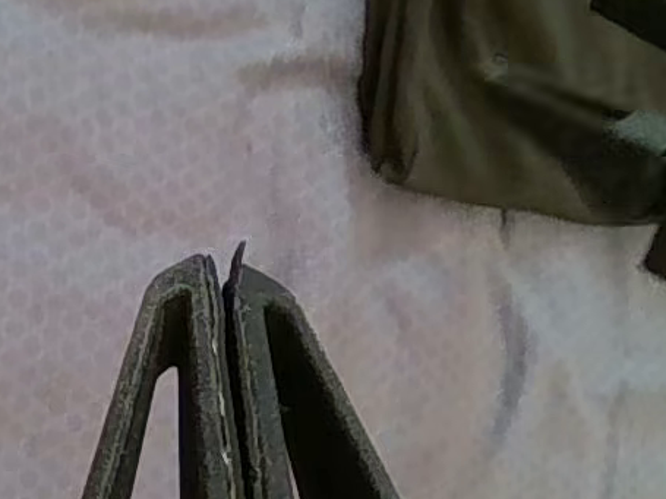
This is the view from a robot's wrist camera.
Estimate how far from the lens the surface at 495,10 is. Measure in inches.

15.5 in

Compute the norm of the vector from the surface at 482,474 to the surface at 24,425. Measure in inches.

7.8 in

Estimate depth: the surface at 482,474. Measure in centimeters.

39.6 cm

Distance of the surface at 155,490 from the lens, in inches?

12.1 in

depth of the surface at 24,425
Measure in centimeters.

27.0 cm

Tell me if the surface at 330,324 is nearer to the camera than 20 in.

yes

